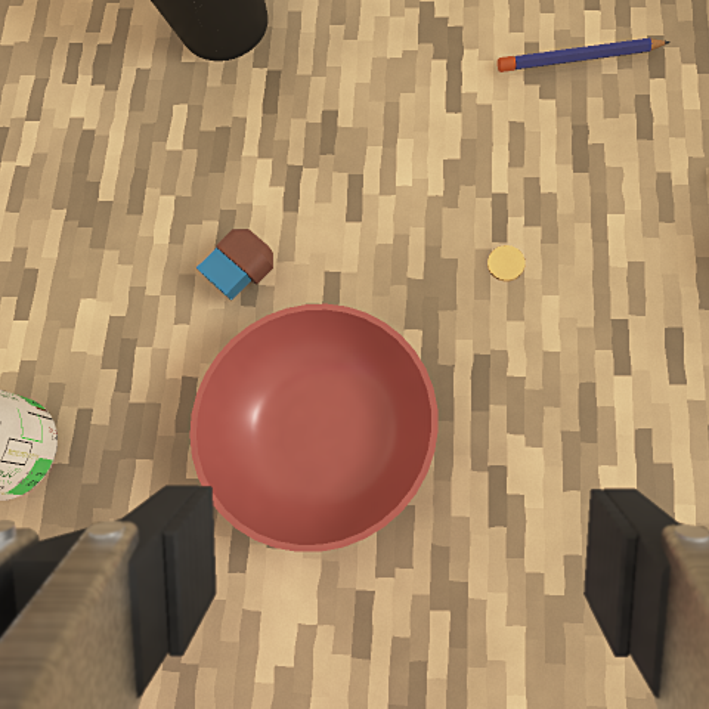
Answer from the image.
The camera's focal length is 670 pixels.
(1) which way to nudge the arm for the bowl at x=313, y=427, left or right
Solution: I'm going with left.
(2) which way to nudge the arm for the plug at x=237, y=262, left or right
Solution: Left for the plug at x=237, y=262.
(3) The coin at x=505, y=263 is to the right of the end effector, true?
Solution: Yes.
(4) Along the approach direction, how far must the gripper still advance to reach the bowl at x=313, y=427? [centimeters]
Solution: Close to 21.1 centimeters.
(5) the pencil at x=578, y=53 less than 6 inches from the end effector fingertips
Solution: No.
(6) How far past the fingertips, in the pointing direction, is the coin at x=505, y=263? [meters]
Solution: 0.244 meters.
